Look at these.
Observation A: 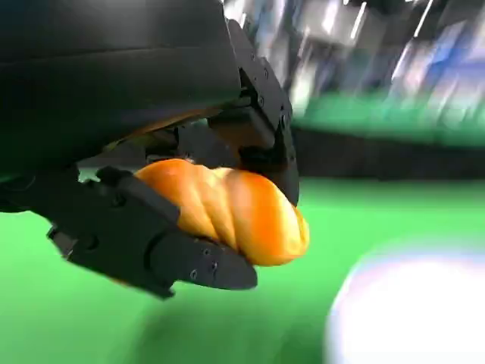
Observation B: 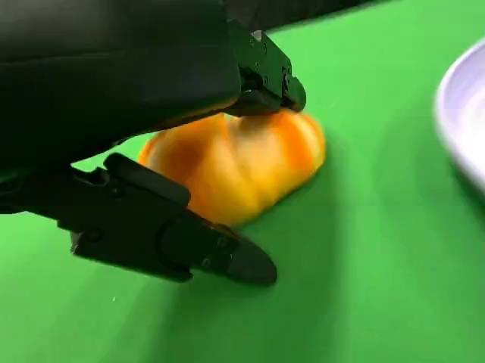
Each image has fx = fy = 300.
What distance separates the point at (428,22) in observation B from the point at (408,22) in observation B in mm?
~21 millimeters

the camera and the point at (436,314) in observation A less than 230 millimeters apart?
Yes

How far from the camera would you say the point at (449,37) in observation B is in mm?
~222 millimeters

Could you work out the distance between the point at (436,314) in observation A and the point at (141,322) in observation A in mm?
~172 millimeters

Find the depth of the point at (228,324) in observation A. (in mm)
~175 millimeters

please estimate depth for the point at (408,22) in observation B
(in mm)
~272 millimeters

